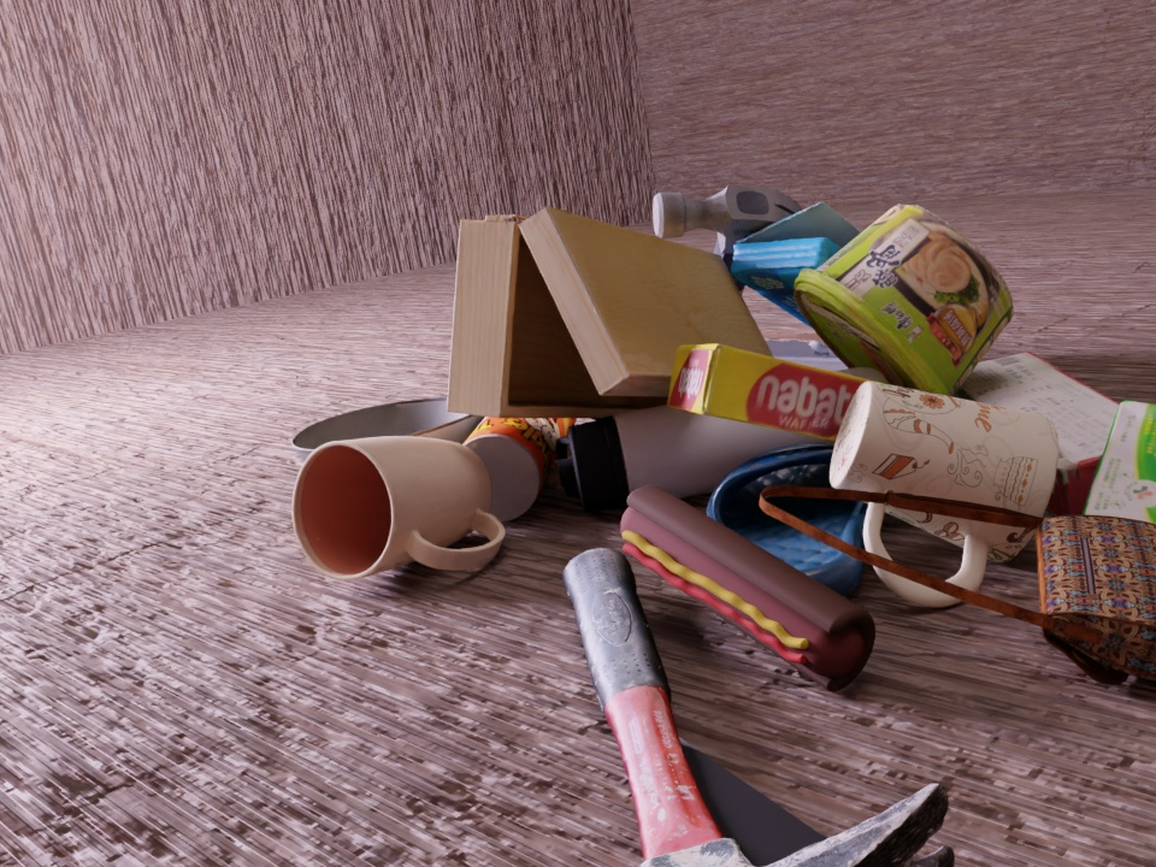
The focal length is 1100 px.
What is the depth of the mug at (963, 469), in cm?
56.8
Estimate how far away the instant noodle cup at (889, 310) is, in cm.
78.7
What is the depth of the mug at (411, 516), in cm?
68.9
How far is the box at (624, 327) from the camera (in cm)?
78.3
